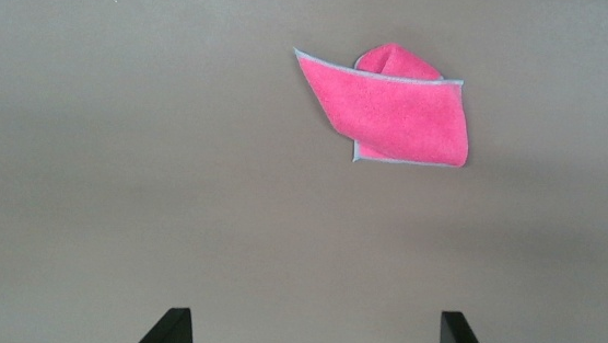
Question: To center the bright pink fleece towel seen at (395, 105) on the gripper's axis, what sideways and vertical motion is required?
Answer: Right 0.068 m, up 0.089 m.

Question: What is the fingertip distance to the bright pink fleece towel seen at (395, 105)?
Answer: 0.353 m.

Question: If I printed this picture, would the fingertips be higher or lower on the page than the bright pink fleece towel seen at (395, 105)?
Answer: Lower.

